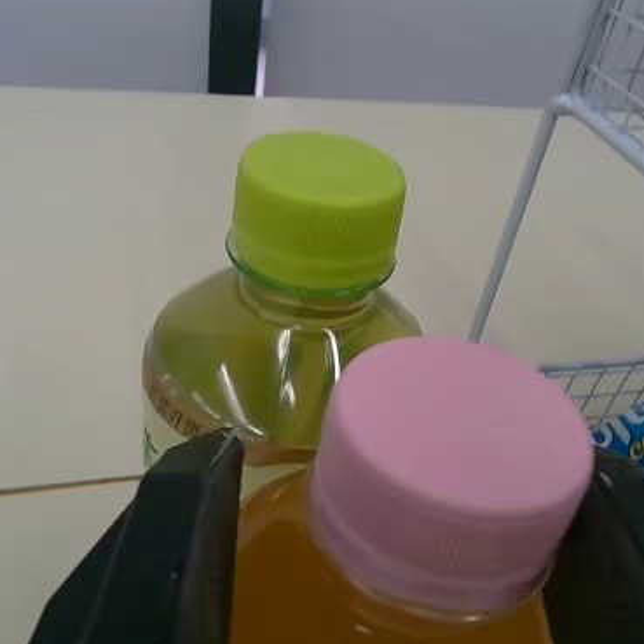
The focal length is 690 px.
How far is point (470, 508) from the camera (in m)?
0.07
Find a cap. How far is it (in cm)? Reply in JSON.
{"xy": [454, 463], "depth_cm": 7.2}
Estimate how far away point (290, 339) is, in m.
0.13
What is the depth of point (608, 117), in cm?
17.3
